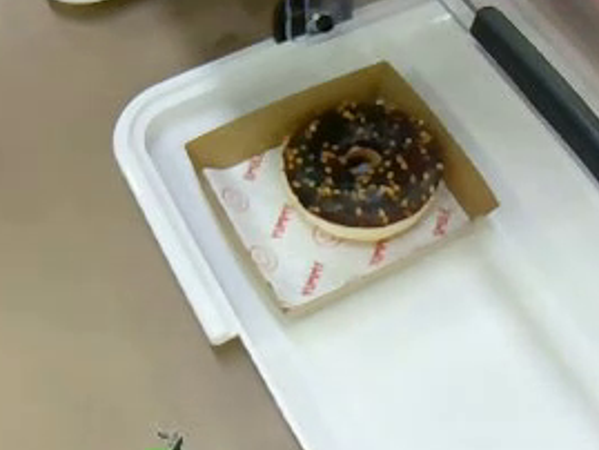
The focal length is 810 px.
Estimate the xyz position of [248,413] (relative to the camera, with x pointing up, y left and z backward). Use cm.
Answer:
(-10.2, 2.9, -43.2)

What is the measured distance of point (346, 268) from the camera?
464 millimetres

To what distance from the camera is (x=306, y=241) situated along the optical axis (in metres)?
0.475

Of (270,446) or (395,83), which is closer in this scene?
(270,446)

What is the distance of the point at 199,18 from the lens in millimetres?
585

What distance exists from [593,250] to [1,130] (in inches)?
15.84

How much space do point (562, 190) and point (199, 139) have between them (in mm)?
227

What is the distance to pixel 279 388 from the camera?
41.2 cm

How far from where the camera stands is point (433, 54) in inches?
21.65

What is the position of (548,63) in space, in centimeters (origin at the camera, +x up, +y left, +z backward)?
(6.1, -9.3, -29.0)

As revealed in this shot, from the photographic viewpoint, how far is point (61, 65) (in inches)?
22.35

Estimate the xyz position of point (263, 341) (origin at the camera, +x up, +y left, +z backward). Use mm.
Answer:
(-62, 19, -426)

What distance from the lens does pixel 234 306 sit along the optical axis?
442 mm

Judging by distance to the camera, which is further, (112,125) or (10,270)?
(112,125)

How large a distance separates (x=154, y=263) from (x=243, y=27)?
0.197 m

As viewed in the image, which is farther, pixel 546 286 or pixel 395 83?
pixel 395 83

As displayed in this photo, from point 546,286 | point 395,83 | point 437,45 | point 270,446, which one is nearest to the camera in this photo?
point 270,446

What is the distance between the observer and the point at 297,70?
526 mm

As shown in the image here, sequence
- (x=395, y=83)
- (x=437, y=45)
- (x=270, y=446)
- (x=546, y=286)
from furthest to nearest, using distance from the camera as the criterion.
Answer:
(x=437, y=45)
(x=395, y=83)
(x=546, y=286)
(x=270, y=446)

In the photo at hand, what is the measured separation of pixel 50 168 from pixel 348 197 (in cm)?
20.5

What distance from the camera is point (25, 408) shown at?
1.434ft

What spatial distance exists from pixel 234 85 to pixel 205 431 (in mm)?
220

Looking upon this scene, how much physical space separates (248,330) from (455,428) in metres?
0.123
